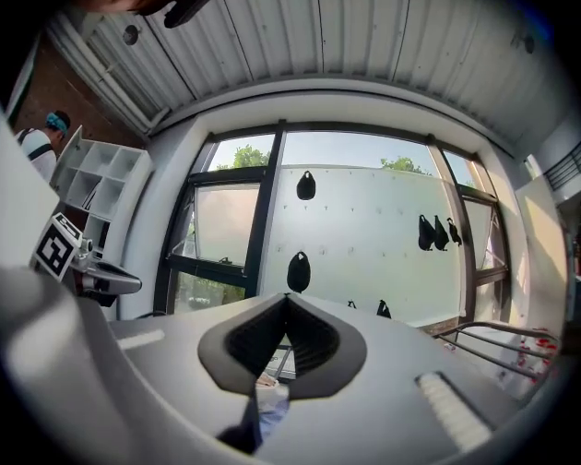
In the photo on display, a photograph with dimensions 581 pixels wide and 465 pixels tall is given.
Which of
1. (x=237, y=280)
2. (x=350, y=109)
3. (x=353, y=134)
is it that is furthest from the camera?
(x=353, y=134)

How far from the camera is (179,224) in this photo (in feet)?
3.61

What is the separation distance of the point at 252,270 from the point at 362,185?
1.01m

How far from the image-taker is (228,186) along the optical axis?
1.19 meters

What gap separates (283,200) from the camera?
1.05m

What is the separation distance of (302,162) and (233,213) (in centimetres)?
74.2

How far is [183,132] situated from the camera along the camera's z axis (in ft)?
3.47

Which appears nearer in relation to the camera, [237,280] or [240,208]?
[237,280]

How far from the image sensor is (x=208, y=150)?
4.435 ft

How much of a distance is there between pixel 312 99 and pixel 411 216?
1.30 metres

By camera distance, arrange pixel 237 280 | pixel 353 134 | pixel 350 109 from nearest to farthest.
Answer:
pixel 237 280 → pixel 350 109 → pixel 353 134

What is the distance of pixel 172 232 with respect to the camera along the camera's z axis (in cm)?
104.2

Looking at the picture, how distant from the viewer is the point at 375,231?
0.88 meters

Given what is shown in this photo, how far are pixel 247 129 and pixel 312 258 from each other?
1522 millimetres

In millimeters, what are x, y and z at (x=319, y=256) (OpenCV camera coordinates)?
(190, 161, 900)

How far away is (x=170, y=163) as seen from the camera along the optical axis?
93.9 centimetres

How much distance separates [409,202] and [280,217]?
102.6 cm

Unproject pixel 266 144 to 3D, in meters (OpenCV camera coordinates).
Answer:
(-0.239, -0.863, 1.216)

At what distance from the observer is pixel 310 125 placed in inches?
47.33

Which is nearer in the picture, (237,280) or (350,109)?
(237,280)

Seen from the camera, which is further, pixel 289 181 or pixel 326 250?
pixel 289 181

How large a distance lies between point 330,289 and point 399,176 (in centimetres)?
107.2

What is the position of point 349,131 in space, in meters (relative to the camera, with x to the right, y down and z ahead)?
(0.594, -0.996, 1.135)
